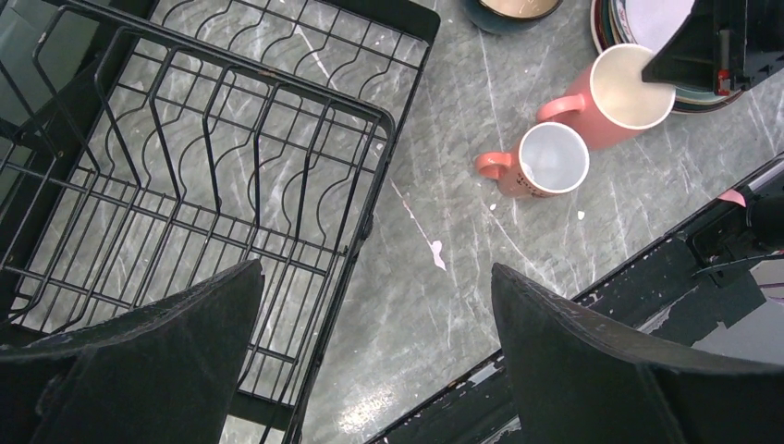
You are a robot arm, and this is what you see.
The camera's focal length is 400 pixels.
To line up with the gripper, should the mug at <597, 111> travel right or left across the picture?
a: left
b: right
a
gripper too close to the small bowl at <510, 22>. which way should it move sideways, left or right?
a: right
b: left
b
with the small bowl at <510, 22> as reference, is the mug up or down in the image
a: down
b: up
a
